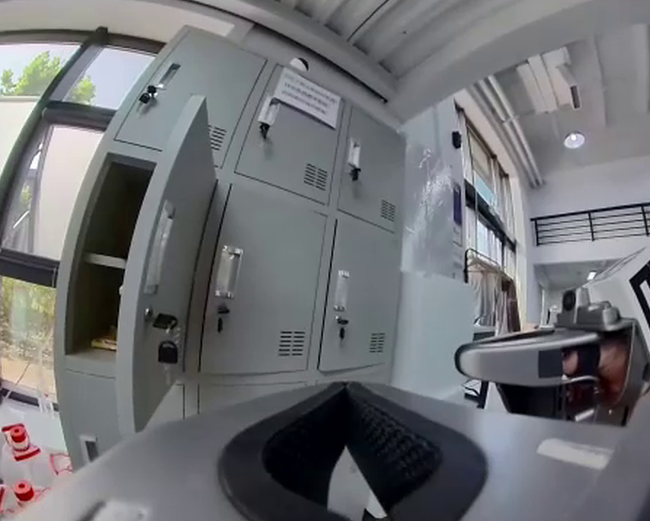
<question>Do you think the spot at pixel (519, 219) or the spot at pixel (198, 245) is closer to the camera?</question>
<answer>the spot at pixel (198, 245)</answer>
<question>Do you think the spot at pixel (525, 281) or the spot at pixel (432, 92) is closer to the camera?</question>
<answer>the spot at pixel (432, 92)</answer>
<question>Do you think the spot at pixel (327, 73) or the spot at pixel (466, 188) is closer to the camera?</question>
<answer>the spot at pixel (327, 73)</answer>
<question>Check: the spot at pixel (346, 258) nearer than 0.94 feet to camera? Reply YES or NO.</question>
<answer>NO</answer>
